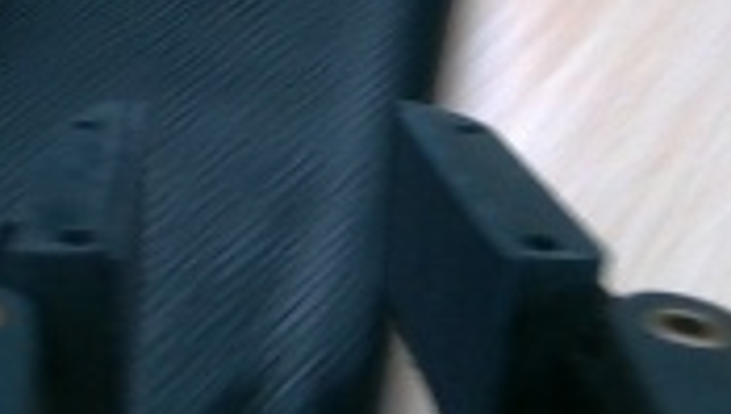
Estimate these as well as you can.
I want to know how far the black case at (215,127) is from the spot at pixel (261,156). Best guess: 1.2 cm.
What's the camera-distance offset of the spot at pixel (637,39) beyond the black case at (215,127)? 2.8 cm, approximately.
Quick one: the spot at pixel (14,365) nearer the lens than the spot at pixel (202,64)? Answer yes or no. Yes
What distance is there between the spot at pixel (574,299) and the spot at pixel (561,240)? About 0.5 cm apart.
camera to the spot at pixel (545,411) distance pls It's 8.1 cm away.
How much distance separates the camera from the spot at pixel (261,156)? 15.2 cm or so.
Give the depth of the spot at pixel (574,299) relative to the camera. The spot at pixel (574,299) sits about 7.7 cm away.
